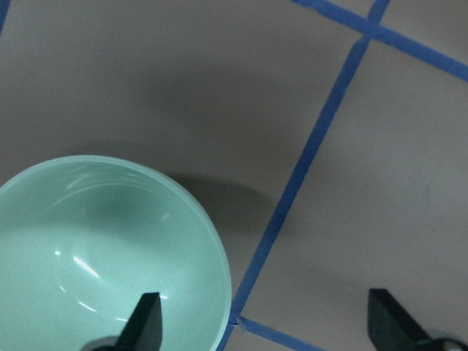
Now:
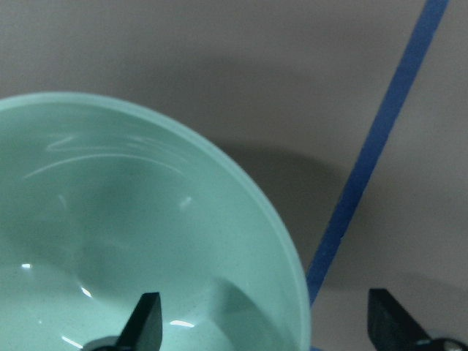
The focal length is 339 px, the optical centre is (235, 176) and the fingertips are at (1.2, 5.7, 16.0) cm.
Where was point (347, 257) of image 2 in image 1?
[276, 257]
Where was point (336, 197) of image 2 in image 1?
[269, 216]
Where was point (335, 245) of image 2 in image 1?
[267, 249]
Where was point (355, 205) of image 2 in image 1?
[282, 222]
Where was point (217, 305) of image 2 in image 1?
[183, 287]
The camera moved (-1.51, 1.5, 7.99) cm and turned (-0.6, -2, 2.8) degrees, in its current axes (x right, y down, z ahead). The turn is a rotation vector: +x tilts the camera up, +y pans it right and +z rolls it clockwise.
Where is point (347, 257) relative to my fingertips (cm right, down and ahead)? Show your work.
Match in image 1: (276, 257)
Lens distortion: small
Corrected for the turn = (276, 257) rotated by (0.6, 2, -2.8) degrees = (292, 251)
Disparity in x = 292 - 347 = -55 px
Pixels from centre = 292 - 235 = 57 px
Depth = (focal length × move right - pixels from centre × move ahead) / disparity = (339 × (-1.51) - 57 × 7.99) / (-55) = (-511.89 - 455.43) / (-55) = -967.32 / (-55) = 17.6 cm
Right of the camera = (x - centre x) × depth / focal length = (347 - 235) × 17.6 / 339 = 5.8 cm
Down from the camera = (y - centre y) × depth / focal length = (257 - 176) × 17.6 / 339 = 4.2 cm
From the fingertips = (right, down, depth) - fingertips = (5.8, 4.2, 17.6) - (1.2, 5.7, 16.0) = (4.6, -1.5, 1.6) cm
Between the fingers? no
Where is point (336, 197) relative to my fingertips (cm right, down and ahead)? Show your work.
Match in image 1: (269, 216)
Lens distortion: small
Corrected for the turn = (269, 216) rotated by (0.6, 2, -2.8) degrees = (283, 211)
Disparity in x = 283 - 336 = -53 px
Pixels from centre = 283 - 235 = 48 px
Depth = (focal length × move right - pixels from centre × move ahead) / disparity = (339 × (-1.51) - 48 × 7.99) / (-53) = (-511.89 - 383.52) / (-53) = -895.41 / (-53) = 16.9 cm
Right of the camera = (x - centre x) × depth / focal length = (336 - 235) × 16.9 / 339 = 5.0 cm
Down from the camera = (y - centre y) × depth / focal length = (197 - 176) × 16.9 / 339 = 1.0 cm
From the fingertips = (right, down, depth) - fingertips = (5.0, 1.0, 16.9) - (1.2, 5.7, 16.0) = (3.8, -4.7, 0.9) cm
Between the fingers? no
